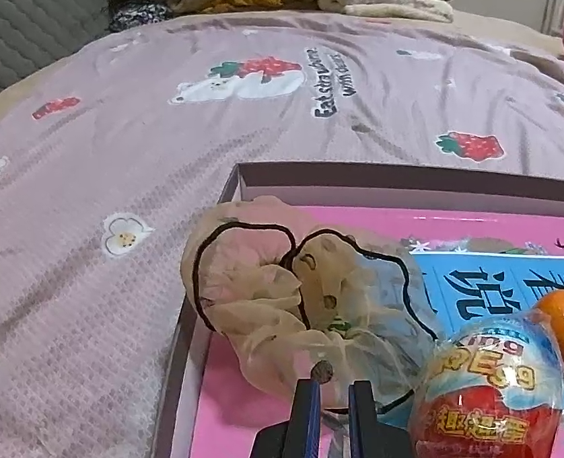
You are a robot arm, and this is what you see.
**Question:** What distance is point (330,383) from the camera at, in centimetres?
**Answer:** Estimated at 13.8 centimetres.

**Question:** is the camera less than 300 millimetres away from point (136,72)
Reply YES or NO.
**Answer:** NO

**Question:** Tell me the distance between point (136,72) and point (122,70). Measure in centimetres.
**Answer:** They're about 4.1 centimetres apart.

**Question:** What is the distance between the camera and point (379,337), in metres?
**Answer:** Roughly 0.157 metres.

